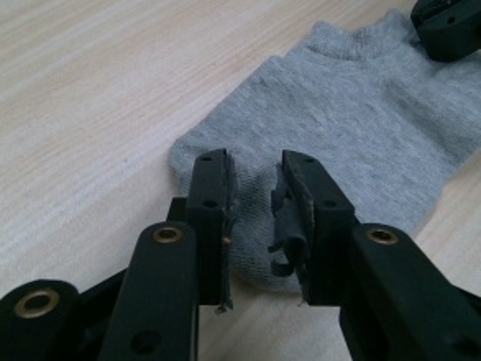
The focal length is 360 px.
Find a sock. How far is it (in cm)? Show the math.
Position in the image: (370, 122)
Endpoints: (271, 58), (420, 227)
Apparent span = √((420 - 271)² + (227 - 58)²) = 225 px
Actual span ≈ 8.4 cm
Distance from the camera = focal length · actual span / apparent span = 360 · 8.4 / 225 = 13.4 cm
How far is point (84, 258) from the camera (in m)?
0.105
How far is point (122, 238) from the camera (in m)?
0.109
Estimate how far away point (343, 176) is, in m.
0.116
